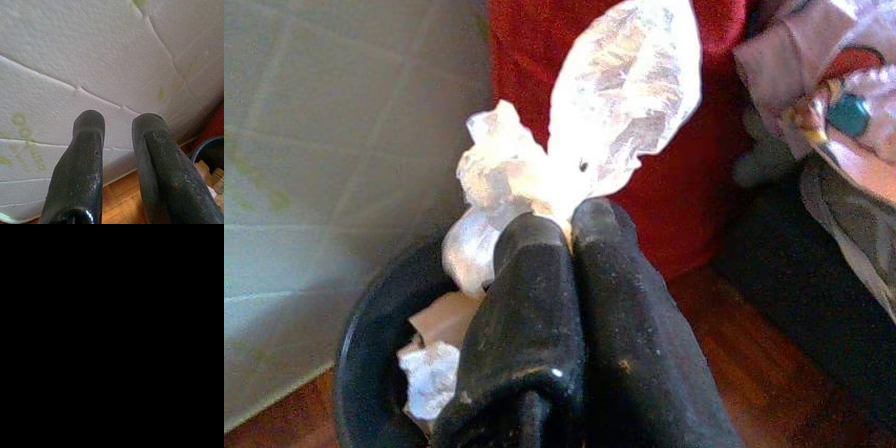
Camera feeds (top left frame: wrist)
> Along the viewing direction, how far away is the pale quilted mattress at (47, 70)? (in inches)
Approx. 6.4 in
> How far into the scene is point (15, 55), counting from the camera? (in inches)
Approx. 5.5 in
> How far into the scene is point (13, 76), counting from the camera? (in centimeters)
Approx. 15.1 cm
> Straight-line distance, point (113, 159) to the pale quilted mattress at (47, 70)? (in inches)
Approx. 14.5 in
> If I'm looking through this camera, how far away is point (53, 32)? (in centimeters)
Approx. 14.1 cm
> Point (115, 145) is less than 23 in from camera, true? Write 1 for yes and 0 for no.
1
